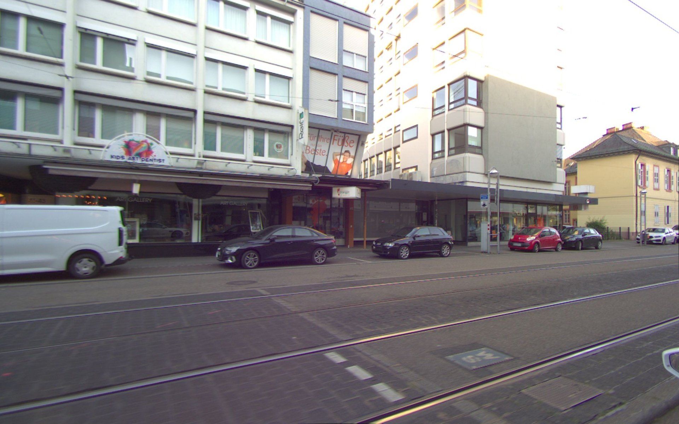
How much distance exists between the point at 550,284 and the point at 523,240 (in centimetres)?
1386

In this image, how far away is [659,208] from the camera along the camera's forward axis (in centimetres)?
3995

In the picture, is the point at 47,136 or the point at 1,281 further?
the point at 47,136

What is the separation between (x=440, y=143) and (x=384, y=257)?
1555 centimetres

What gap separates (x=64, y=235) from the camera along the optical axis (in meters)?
9.26

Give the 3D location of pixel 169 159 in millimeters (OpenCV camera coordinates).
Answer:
(-6690, -2035, 13479)

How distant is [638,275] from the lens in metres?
9.38

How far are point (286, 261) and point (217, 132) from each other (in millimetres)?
6941

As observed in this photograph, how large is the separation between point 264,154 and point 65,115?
24.8ft

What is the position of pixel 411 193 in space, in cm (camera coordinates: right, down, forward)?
(453, -133, 2264)

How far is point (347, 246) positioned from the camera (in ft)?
62.9

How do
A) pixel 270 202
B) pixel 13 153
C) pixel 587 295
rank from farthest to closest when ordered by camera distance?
pixel 270 202, pixel 13 153, pixel 587 295

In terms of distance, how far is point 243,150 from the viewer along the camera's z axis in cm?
1634

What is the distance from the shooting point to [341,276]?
9.71m

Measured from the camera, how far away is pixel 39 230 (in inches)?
354

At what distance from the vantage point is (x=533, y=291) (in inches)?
278

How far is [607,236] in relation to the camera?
34.2 meters

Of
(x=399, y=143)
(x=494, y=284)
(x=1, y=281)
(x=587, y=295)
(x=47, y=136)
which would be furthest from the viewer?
(x=399, y=143)

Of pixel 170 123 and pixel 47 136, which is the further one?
pixel 170 123

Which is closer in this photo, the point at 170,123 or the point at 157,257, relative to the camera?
the point at 157,257

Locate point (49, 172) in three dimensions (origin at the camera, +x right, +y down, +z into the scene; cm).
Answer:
(-1003, -138, 1193)

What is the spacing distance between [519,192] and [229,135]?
62.3 ft

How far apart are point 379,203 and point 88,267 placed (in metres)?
16.7
